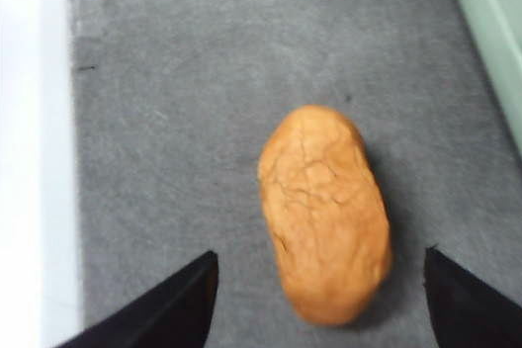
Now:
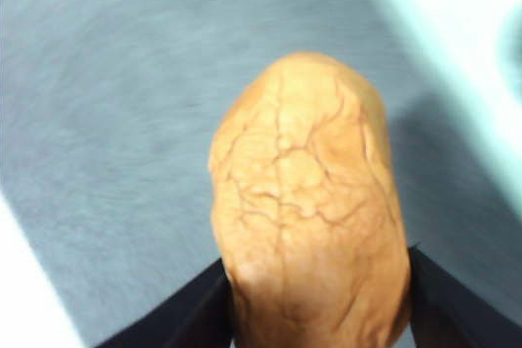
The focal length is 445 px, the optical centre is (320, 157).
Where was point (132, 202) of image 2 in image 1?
[198, 197]
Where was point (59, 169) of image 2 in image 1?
[141, 145]
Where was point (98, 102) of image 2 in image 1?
[201, 99]
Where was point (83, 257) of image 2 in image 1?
[129, 234]
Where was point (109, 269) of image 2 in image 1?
[149, 254]
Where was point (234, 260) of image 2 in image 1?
moved
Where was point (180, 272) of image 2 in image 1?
hidden
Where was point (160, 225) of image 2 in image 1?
[216, 228]
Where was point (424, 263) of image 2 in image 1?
on the gripper
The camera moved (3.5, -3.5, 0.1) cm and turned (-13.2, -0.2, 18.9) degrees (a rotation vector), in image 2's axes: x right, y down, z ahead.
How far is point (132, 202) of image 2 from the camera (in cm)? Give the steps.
In image 1: (198, 197)
Lens distortion: small
With the camera's turn undone = (198, 197) rotated by (13.2, 0.2, -18.9) degrees = (203, 133)
Shift in x = 203 - 132 = 71 px
Pixels from centre = 203 - 320 = -117 px
Depth = (focal length * move right - pixels from centre * move ahead) / shift = (445 * 3.5 - (-117) * 0.1) / 71 = (1557.5 - (-11.7)) / 71 = 1569.2 / 71 = 22.1 cm
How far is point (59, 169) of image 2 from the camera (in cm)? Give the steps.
In image 1: (141, 145)
Lens distortion: small
With the camera's turn undone = (141, 145) rotated by (13.2, 0.2, -18.9) degrees = (129, 102)
Shift in x = 129 - 59 = 70 px
Pixels from centre = 129 - 320 = -191 px
Depth = (focal length * move right - pixels from centre * move ahead) / shift = (445 * 3.5 - (-191) * 0.1) / 70 = (1557.5 - (-19.1)) / 70 = 1576.6 / 70 = 22.5 cm
